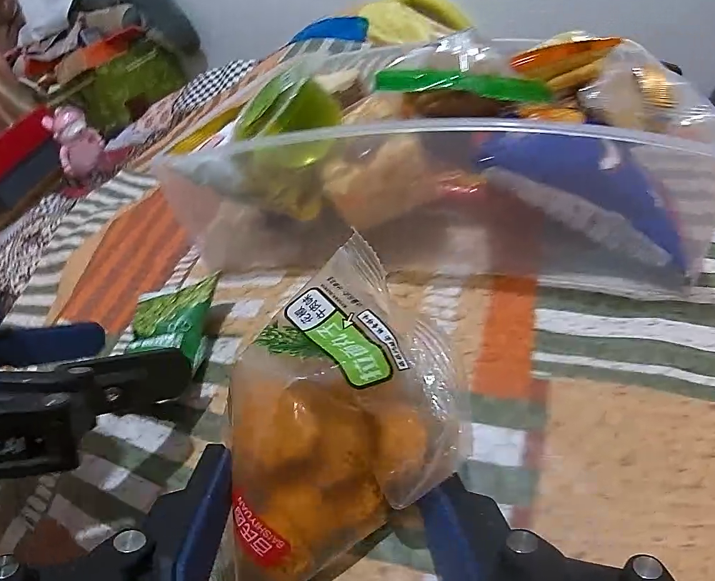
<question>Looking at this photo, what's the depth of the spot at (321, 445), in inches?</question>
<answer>3.8 inches</answer>
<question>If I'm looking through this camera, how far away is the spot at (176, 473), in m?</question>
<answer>0.142 metres</answer>
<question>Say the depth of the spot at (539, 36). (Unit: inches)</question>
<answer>49.0 inches</answer>
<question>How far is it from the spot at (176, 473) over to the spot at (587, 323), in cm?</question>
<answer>16.7 centimetres</answer>
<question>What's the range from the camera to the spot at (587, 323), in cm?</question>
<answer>15.6 centimetres</answer>
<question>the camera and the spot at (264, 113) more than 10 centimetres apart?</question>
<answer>yes</answer>
